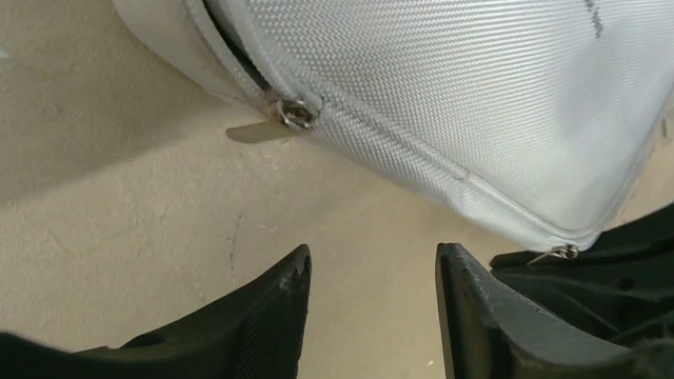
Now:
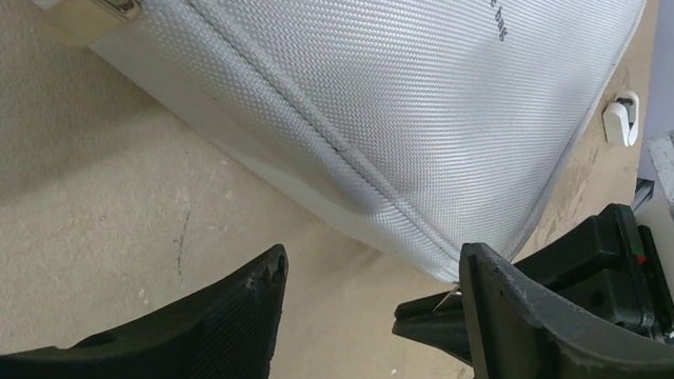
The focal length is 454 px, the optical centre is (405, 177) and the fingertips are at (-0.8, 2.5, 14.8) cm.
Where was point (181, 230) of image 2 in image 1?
[234, 228]
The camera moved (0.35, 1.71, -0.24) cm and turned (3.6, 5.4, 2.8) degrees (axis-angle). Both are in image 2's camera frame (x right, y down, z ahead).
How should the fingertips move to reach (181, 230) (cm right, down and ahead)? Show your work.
Same point in image 1: (234, 228)
Lens distortion: small
Corrected for the turn = (234, 228) rotated by (-3.6, -5.4, -2.8) degrees = (185, 270)
Shift in y = 270 − 230 = 40 px
Pixels from centre = 270 − 177 = 93 px
Depth = (focal length × move down − pixels from centre × move ahead) ÷ shift = (454 × 1.71 − 93 × (-0.24)) ÷ 40 = (776.34 − (-22.32)) ÷ 40 = 798.66 ÷ 40 = 20.0 cm
Right of the camera = (x − centre x) × depth ÷ focal length = (181 − 405) × 20.0 ÷ 454 = -9.9 cm
Down from the camera = (y − centre y) × depth ÷ focal length = (230 − 177) × 20.0 ÷ 454 = 2.3 cm
From the fingertips = (right, down, depth) − fingertips = (-9.9, 2.3, 20.0) − (-0.8, 2.5, 14.8) = (-9.1, -0.2, 5.2) cm
Between the fingers? no
